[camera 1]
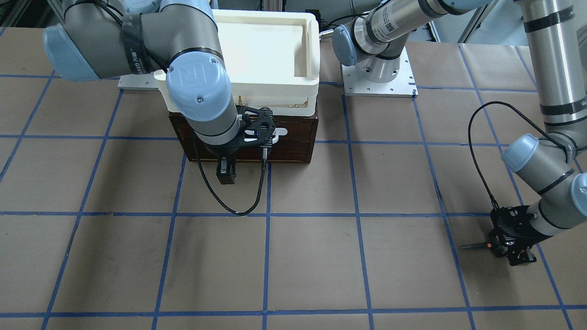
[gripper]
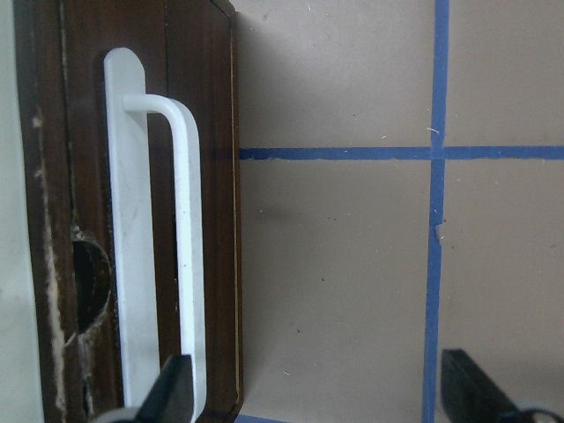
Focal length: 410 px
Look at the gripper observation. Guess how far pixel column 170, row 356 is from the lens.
0.236 metres, roughly.

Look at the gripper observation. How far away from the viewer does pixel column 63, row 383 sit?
Roughly 0.161 metres.

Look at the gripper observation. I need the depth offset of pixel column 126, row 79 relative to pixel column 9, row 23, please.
Around 0.047 metres deeper.

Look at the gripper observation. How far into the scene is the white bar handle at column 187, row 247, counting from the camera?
Approximately 0.186 metres.

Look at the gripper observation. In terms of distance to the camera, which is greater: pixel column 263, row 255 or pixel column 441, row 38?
My answer is pixel column 263, row 255.

